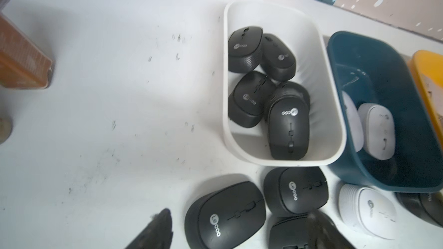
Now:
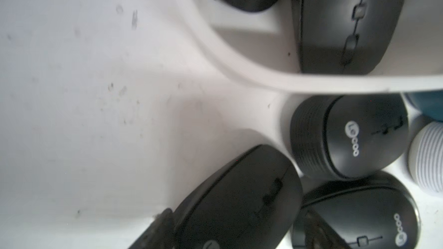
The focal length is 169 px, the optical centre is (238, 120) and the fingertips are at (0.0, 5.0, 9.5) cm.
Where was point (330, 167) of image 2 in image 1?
[283, 206]
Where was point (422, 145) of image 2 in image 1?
[340, 198]
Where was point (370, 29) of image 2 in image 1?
[297, 139]
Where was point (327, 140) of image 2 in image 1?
[280, 191]
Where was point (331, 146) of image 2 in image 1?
[283, 194]
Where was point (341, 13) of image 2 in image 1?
[284, 133]
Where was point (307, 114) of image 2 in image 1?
[271, 177]
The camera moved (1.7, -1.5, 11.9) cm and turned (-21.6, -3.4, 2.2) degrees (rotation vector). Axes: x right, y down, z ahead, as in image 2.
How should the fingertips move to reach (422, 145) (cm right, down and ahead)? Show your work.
In image 1: (340, 198)
Lens distortion: small
Corrected for the turn = (340, 198) rotated by (21.6, 3.4, -2.2) degrees = (346, 127)
Shift in x = 346 - 422 = -76 px
Pixels from centre = 346 - 238 = 108 px
Depth = (focal length · move right - pixels from centre · move ahead) / shift = (169 · 1.7 - 108 · 11.9) / (-76) = (287.3 - 1285.2) / (-76) = -997.9 / (-76) = 13.1 cm
Right of the camera ≈ 14.4 cm
Down from the camera ≈ 1.8 cm
Offset = (right, down, depth) - fingertips = (14.4, 1.8, 13.1) - (0.0, 5.0, 9.5) = (14.4, -3.2, 3.6) cm
If I closed now, would that point be between the fingertips? no
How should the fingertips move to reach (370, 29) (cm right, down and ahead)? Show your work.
In image 1: (297, 139)
Lens distortion: small
Corrected for the turn = (297, 139) rotated by (21.6, 3.4, -2.2) degrees = (310, 71)
Shift in x = 310 - 370 = -60 px
Pixels from centre = 310 - 238 = 72 px
Depth = (focal length · move right - pixels from centre · move ahead) / shift = (169 · 1.7 - 72 · 11.9) / (-60) = (287.3 - 856.8) / (-60) = -569.5 / (-60) = 9.5 cm
Right of the camera ≈ 7.5 cm
Down from the camera ≈ -4.9 cm
Offset = (right, down, depth) - fingertips = (7.5, -4.9, 9.5) - (0.0, 5.0, 9.5) = (7.5, -9.9, 0.0) cm
If I closed now, would that point be between the fingertips? no
